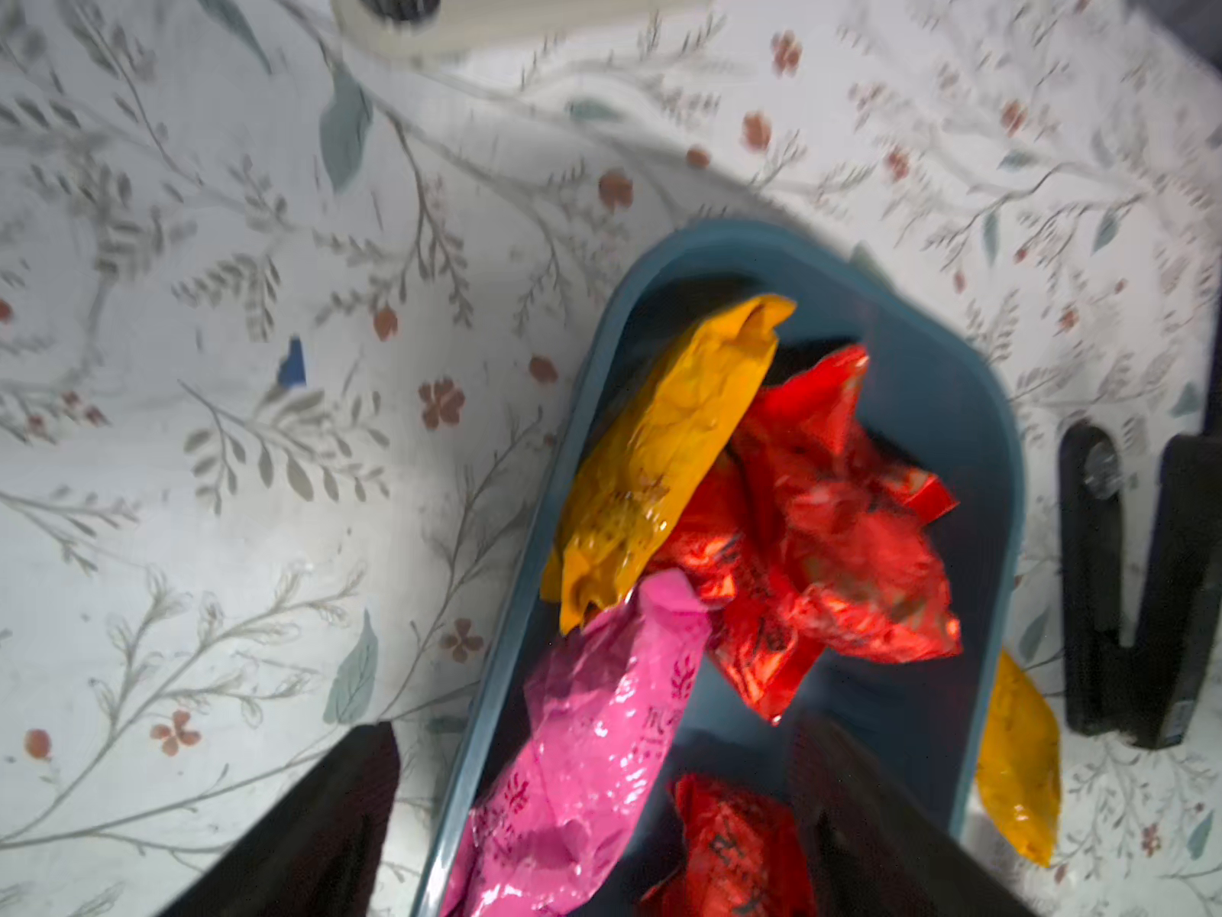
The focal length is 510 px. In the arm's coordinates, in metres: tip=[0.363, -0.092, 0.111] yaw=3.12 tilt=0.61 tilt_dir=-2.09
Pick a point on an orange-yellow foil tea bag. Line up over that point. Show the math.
Orange-yellow foil tea bag: pixel (640, 475)
Spot straight below the gripper: (500, 621)
Gap right in the picture ≈ 0.028 m
Gap up in the picture ≈ 0.049 m
Picture right, in the arm's axes = (cos(yaw), sin(yaw)) = (cos(3.12), sin(3.12)) = (-1.000, 0.022)
Picture up, in the arm's axes = (-sin(yaw), cos(yaw)) = (-0.022, -1.000)
Move = gap right · picture right + gap up · picture up = 0.028 · (-1.000, 0.022) + 0.049 · (-0.022, -1.000) = (-0.029, -0.048) m
Goal = tip + move = (0.363, -0.092) + (-0.029, -0.048) = (0.334, -0.140) m
Distance to move = √((-0.029)² + (-0.048)²) = 0.056 m
Lined up to begin with (within 0.02 m)? 0.056 ≥ 0.02, so no
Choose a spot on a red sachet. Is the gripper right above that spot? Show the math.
Red sachet: pixel (741, 876)
Spot straight below the gripper: (500, 621)
Gap right in the picture ≈ 0.078 m
Gap up in the picture ≈ -0.079 m
Picture right, in the arm's axes = (cos(yaw), sin(yaw)) = (cos(3.12), sin(3.12)) = (-1.000, 0.022)
Picture up, in the arm's axes = (-sin(yaw), cos(yaw)) = (-0.022, -1.000)
Move = gap right · picture right + gap up · picture up = 0.078 · (-1.000, 0.022) + (-0.079) · (-0.022, -1.000) = (-0.076, 0.081) m
Goal = tip + move = (0.363, -0.092) + (-0.076, 0.081) = (0.287, -0.011) m
Distance to move = √((-0.076)² + 0.081²) = 0.111 m
Lined up (within 0.02 m)? 0.111 ≥ 0.02, so no
